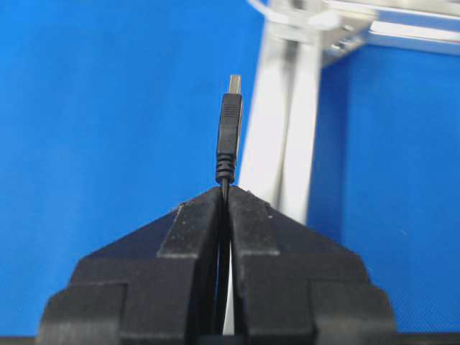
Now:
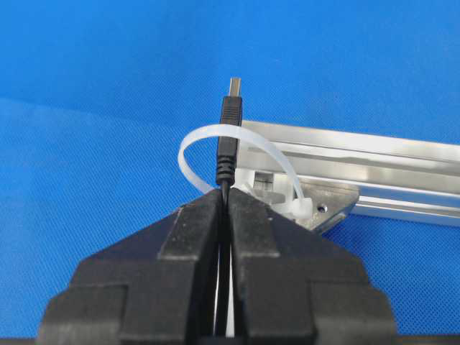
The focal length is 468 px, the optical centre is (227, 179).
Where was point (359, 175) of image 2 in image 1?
[378, 2]
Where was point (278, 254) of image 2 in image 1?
on the gripper
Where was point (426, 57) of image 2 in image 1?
out of view
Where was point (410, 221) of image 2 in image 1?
[420, 52]
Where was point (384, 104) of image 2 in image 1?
out of view
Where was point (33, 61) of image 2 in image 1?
out of view
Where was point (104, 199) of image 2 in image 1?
[160, 31]
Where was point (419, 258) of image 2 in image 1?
[426, 79]
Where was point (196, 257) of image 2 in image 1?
on the gripper
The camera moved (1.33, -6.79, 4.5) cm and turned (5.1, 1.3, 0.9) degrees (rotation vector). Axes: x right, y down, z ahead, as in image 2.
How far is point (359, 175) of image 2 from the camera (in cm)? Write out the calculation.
Match in image 1: (378, 2)
Lens distortion: small
Corrected for the turn = (378, 2) rotated by (-5.1, -1.3, -0.9) degrees = (360, 47)
Disparity in y = 47 - 175 = -128 px
Pixels from centre = 47 - 179 = -132 px
Depth = (focal length * move down - pixels from centre * move ahead) / disparity = (468 * (-6.79) - (-132) * 4.5) / (-128) = (-3177.72 - (-594)) / (-128) = -2583.72 / (-128) = 20.2 cm
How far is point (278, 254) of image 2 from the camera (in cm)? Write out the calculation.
Match in image 1: it moves with the camera, so can't triangulate
Depth: about 9.5 cm
